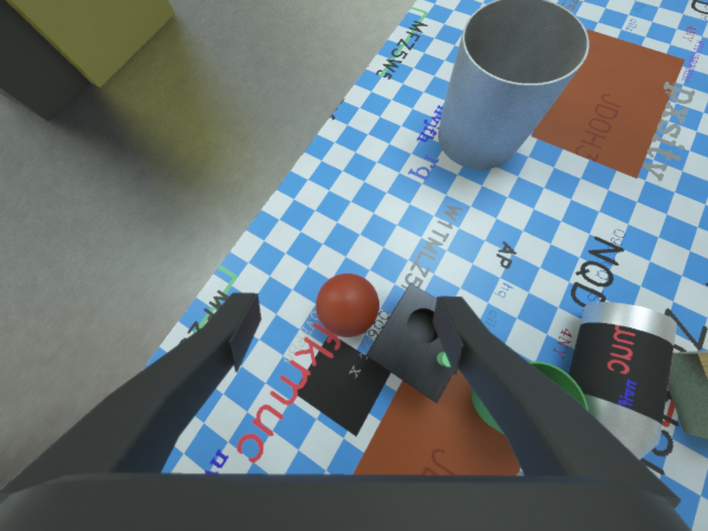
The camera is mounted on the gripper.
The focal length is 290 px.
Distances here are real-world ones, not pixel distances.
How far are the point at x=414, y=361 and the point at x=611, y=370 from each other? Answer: approx. 11.8 cm
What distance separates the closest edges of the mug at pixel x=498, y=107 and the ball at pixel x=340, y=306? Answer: approx. 14.4 cm
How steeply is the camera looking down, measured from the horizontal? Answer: approx. 73°
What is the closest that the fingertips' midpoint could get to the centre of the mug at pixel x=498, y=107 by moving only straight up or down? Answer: approx. 21.6 cm
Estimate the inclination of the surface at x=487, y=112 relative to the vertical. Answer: approx. 1°
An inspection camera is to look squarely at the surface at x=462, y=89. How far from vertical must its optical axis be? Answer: approx. 90°
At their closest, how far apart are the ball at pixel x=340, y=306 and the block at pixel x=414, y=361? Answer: approx. 0.7 cm
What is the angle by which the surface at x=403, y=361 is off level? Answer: approx. 0°
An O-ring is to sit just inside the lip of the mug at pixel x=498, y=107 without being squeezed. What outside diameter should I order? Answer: approx. 7.8 cm
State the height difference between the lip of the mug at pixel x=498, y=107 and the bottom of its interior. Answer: approx. 8.4 cm
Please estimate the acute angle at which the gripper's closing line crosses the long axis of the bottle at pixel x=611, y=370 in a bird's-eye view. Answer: approx. 67°
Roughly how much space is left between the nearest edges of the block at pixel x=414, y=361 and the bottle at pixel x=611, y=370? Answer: approx. 6.9 cm
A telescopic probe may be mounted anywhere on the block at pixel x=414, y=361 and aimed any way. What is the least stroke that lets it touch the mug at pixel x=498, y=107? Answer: approx. 13.1 cm
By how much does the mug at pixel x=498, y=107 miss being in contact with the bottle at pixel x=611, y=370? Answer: approx. 13.5 cm
